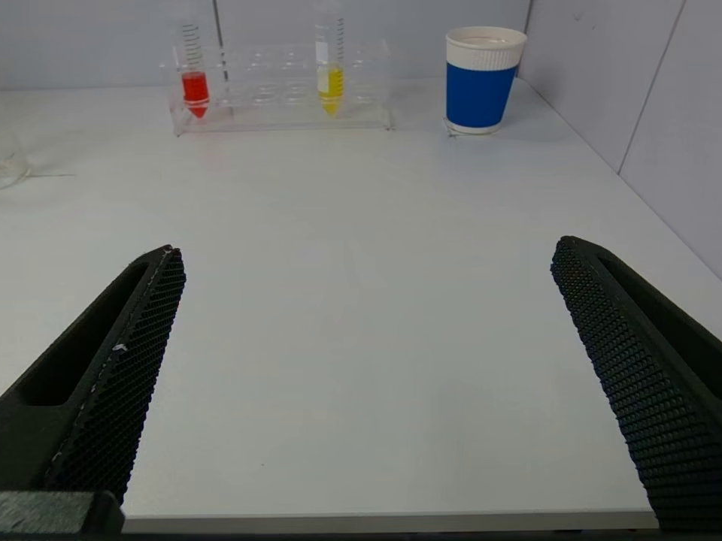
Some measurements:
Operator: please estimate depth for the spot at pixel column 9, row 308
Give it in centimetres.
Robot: Approx. 30.7 cm
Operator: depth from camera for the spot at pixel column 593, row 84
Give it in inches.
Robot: Approx. 19.5 in
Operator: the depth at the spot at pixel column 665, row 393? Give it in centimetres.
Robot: Approx. 8.2 cm
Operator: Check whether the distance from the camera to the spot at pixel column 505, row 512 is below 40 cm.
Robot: Yes
